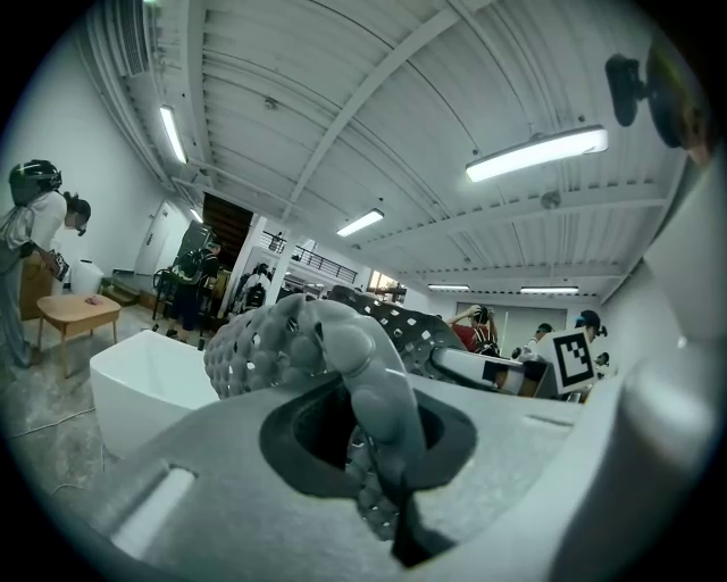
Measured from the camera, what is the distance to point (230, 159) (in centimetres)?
179.9

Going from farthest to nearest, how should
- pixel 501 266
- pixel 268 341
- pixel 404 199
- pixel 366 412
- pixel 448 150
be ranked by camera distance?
pixel 501 266, pixel 404 199, pixel 448 150, pixel 268 341, pixel 366 412

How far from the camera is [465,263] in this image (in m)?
3.254

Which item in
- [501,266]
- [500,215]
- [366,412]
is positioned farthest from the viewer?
[501,266]

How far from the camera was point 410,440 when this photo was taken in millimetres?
64

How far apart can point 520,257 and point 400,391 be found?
3.609 m

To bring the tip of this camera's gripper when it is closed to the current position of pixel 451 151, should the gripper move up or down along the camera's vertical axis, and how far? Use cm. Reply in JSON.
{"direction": "up", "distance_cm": 133.3}

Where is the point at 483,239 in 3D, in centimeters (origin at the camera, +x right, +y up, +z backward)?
(187.2, 77.3, -233.8)

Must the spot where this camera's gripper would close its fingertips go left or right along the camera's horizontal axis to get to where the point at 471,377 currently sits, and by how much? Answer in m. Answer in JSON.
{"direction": "right", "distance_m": 0.115}

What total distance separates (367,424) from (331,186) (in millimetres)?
2649

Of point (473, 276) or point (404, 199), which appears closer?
point (404, 199)

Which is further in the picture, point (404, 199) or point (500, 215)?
point (404, 199)

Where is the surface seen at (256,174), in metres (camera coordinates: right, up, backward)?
(-1.660, 1.753, -2.102)

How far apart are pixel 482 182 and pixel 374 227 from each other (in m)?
1.889

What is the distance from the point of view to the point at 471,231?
2.266 meters

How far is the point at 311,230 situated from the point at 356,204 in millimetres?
1337

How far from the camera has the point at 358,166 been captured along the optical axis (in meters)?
1.757

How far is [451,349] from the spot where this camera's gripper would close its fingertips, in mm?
131

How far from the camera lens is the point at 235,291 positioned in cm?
293.4

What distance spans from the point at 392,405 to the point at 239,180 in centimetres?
339.3

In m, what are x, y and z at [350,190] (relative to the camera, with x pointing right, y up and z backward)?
(-0.191, 1.362, -2.195)

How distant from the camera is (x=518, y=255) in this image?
2.338m

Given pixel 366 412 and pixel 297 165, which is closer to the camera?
pixel 366 412

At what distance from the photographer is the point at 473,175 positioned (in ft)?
3.833

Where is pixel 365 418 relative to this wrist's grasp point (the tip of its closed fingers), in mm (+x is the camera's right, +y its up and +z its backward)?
(-8, -9, 39)

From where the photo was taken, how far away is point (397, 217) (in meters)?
2.544

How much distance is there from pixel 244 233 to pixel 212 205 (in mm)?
965
